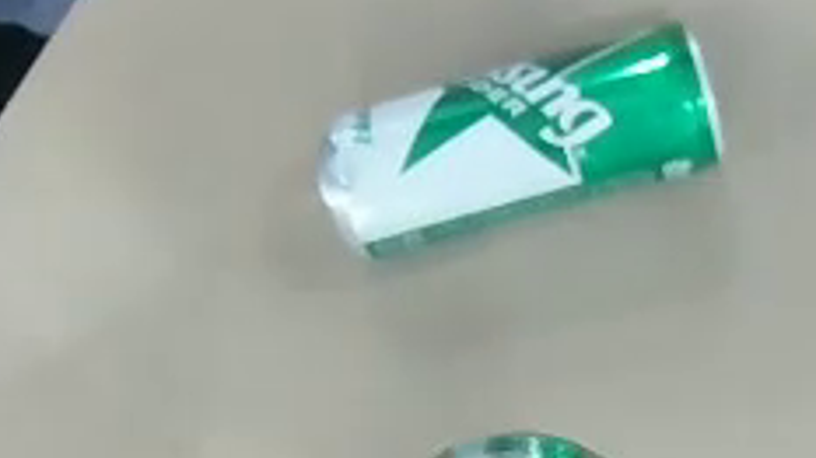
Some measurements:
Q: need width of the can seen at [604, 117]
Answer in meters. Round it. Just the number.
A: 0.05
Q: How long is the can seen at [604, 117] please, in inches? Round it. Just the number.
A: 5
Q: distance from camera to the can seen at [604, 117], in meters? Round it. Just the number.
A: 0.40
